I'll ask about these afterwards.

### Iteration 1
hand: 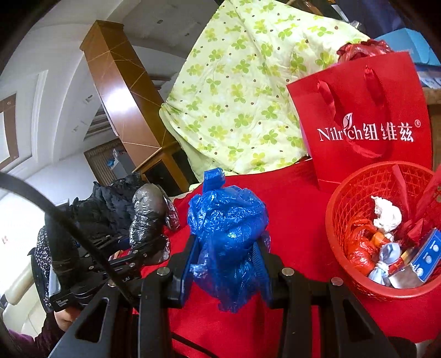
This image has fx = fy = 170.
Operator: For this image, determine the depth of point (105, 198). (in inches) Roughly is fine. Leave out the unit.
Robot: 33
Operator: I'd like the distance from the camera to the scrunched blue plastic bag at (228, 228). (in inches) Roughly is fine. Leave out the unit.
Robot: 4

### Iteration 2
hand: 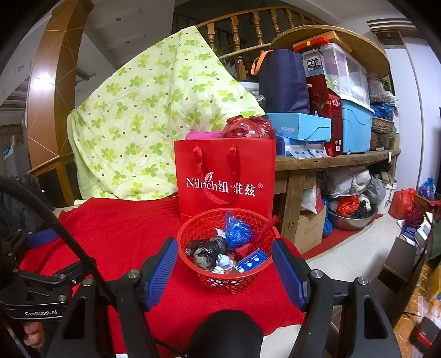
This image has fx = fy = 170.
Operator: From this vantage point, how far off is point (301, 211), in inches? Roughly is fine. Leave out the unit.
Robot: 35
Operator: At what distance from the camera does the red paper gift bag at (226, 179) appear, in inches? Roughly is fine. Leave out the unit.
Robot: 21
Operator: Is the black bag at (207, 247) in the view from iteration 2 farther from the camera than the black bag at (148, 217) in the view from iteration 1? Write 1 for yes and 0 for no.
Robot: 1
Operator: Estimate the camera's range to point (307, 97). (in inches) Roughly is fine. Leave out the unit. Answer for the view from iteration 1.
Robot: 13
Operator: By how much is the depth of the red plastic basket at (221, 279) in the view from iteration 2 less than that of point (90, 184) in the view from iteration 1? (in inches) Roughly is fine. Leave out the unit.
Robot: 119
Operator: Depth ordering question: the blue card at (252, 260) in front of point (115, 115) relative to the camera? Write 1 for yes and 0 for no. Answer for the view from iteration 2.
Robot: 1
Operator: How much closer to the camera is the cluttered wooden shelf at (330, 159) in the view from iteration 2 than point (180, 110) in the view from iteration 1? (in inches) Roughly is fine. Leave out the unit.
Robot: 20
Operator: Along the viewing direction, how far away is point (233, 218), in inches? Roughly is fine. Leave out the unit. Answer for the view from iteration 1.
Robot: 4
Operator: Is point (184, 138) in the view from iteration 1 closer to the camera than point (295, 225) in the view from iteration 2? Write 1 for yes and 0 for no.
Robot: 0
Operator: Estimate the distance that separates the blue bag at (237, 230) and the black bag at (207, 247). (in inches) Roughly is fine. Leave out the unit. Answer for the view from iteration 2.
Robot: 4
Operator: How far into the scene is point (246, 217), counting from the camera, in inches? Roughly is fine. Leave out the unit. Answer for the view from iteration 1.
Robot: 4
